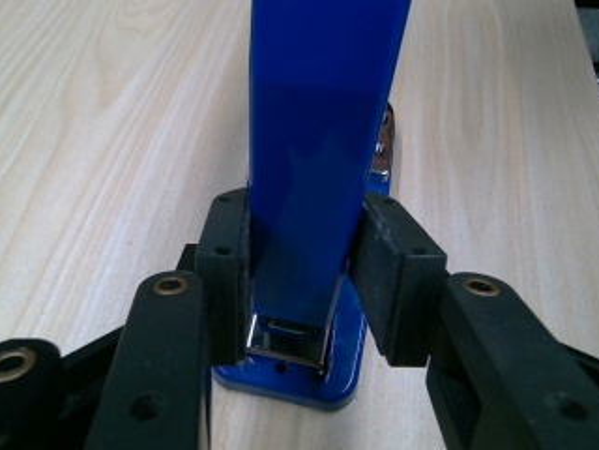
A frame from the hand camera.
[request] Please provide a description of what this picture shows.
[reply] A blue stapler is positioned between the black jaws of a gripper above a light surface with a wood-grain pattern.
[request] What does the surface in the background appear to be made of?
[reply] It appears to be made of wood or a wood-effect laminate.
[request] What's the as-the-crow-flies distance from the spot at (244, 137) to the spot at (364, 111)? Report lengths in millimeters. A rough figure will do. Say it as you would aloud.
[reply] one hundred twenty-four millimetres
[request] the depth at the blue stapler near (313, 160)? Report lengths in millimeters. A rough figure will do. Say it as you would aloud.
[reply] seventy-nine millimetres
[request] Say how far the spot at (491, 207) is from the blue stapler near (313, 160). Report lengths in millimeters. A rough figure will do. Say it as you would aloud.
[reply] one hundred twenty-two millimetres
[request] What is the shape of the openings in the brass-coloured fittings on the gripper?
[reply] Round
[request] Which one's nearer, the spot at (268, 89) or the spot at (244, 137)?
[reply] the spot at (268, 89)
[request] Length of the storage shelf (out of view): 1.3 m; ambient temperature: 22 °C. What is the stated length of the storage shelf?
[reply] 1.3 m
